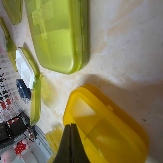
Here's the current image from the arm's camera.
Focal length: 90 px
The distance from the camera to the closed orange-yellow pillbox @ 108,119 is 71 mm.
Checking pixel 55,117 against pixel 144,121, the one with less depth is pixel 144,121.
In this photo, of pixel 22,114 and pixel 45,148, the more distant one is pixel 22,114.
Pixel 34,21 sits 88 mm from the camera.
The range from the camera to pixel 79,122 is 93 mm.
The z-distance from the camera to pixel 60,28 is 69 mm.
